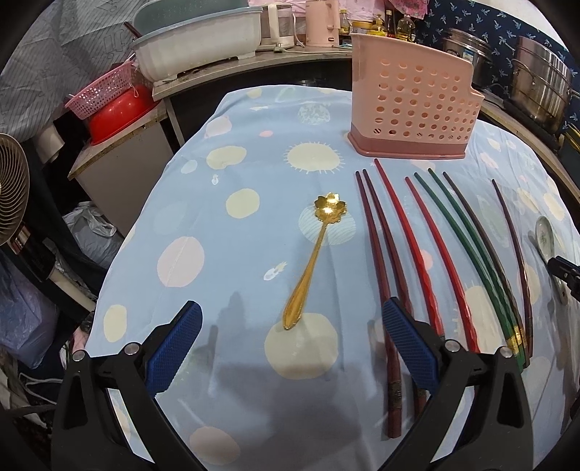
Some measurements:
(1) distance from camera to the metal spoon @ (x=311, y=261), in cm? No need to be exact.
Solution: 17 cm
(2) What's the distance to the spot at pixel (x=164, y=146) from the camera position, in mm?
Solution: 543 mm
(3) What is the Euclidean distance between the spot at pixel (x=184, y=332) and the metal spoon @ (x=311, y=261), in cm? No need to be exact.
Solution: 11 cm
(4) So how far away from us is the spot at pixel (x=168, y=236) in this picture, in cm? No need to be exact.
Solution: 19 cm
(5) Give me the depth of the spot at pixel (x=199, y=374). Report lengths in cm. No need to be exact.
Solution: 11 cm
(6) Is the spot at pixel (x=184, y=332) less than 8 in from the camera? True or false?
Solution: true
